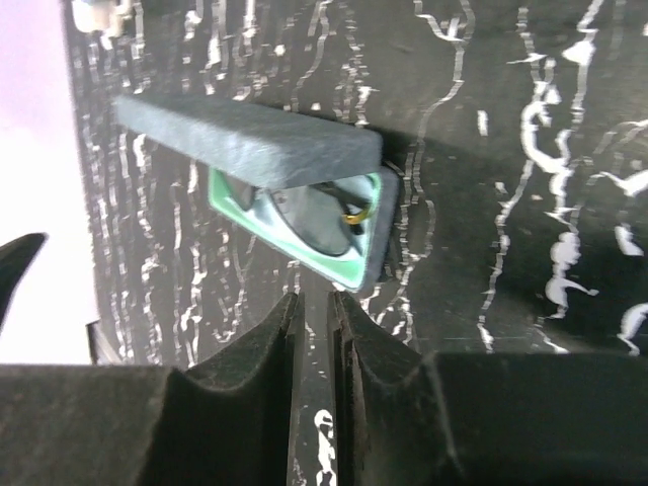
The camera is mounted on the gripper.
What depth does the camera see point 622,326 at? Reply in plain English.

The distance between the lens and point 622,326 is 142 mm.

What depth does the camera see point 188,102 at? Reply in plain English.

The distance between the lens and point 188,102 is 212 mm.

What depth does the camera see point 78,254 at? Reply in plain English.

The distance between the lens and point 78,254 is 692 mm.

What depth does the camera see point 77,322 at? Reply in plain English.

The distance between the lens and point 77,322 is 735 mm.

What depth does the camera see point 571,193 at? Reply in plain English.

The distance between the lens and point 571,193 is 146 mm.

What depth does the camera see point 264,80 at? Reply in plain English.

The distance between the lens and point 264,80 is 263 mm.

